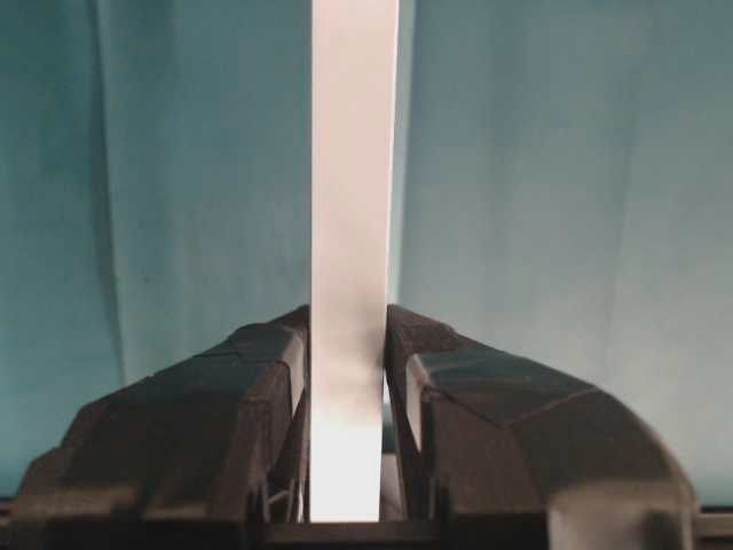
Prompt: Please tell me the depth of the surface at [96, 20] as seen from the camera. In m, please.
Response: Around 0.436 meters

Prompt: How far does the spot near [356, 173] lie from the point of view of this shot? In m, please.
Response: Around 0.136 meters

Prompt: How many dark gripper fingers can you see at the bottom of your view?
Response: Two fingers

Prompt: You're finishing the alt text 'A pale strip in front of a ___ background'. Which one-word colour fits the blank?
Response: Teal

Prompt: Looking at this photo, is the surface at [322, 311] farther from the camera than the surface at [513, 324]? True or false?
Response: False

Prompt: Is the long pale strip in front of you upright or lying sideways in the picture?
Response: The strip is upright in the picture.

